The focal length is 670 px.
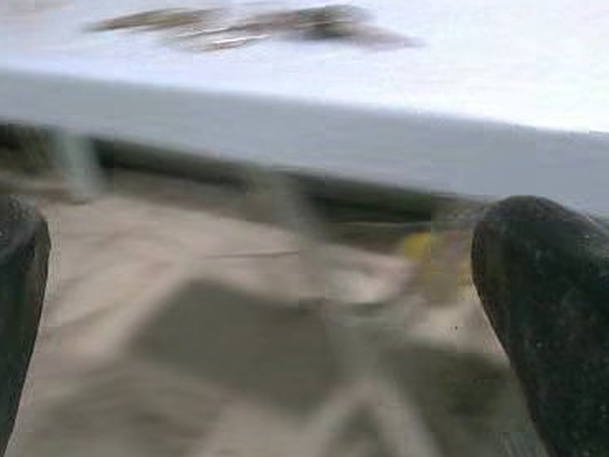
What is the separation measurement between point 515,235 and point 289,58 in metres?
0.30

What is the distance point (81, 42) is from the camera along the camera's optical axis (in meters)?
0.44

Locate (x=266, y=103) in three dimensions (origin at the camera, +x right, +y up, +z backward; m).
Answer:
(-0.021, 0.067, -0.357)

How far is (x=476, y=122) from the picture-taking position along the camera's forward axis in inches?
12.54

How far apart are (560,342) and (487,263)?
0.81 inches

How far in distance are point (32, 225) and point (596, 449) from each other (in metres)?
0.07

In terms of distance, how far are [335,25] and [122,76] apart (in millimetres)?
138

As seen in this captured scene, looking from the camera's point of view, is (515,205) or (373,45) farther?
(373,45)

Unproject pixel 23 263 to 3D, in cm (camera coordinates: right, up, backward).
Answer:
(-3.6, -0.5, -8.2)

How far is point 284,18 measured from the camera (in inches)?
17.54

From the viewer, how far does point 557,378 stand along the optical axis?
0.09 meters

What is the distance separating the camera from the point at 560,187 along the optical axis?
31.8cm

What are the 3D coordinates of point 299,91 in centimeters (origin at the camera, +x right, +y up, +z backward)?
(-0.4, 7.2, -34.9)

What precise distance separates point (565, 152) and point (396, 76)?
8.9cm

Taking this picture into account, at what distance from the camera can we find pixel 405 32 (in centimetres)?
40.3

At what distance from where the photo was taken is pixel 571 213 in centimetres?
9.3

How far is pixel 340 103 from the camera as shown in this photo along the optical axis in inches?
13.39

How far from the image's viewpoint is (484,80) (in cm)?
33.1

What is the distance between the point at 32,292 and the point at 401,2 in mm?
419
